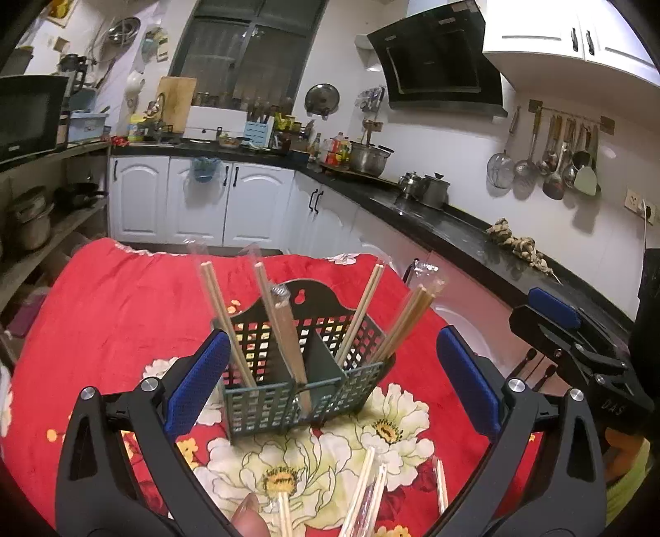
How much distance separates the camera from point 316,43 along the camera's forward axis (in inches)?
62.52

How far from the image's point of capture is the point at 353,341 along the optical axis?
0.998ft

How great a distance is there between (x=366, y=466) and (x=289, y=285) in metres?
0.220

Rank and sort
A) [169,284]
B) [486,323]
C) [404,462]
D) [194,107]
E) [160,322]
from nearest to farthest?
[404,462] → [160,322] → [169,284] → [486,323] → [194,107]

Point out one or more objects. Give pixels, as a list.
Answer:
- cloth-covered table [103,322]
- black counter [454,231]
- dark green lattice utensil basket [305,372]

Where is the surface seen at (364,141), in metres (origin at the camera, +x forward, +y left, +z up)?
(1.841, -0.272, 0.963)

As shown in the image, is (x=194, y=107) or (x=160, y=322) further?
(x=194, y=107)

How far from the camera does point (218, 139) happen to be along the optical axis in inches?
63.19

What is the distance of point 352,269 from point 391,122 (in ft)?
4.681

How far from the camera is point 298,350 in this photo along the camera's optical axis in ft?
0.577

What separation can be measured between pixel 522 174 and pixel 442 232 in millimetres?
583

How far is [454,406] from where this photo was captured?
1.024 feet

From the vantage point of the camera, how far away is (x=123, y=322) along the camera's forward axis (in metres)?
0.281

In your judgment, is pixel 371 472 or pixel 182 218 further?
pixel 182 218

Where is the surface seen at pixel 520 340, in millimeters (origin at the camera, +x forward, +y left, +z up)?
(380, -377, -154)

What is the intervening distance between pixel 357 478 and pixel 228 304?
326 mm

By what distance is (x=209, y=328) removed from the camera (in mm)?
343

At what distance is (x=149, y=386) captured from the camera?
60mm
